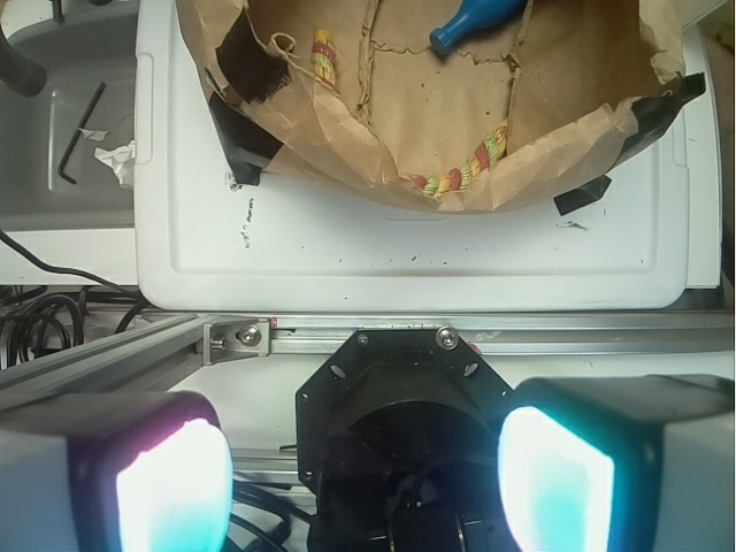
If you measured straight from the point at (x=221, y=179) to the point at (x=539, y=288) with a ruler, what would you get? About 23.5 centimetres
What is the distance between the camera and the point at (x=539, y=288)? About 26.0 centimetres
Let me know the depth of the point at (x=575, y=221). About 26.1 centimetres
Depth estimate for the point at (x=424, y=291), please. About 26.1 centimetres
need distance the point at (x=424, y=291) to the point at (x=575, y=221) About 11.8 centimetres
Looking at this photo, what's the depth of the point at (x=631, y=173)? About 26.1 centimetres
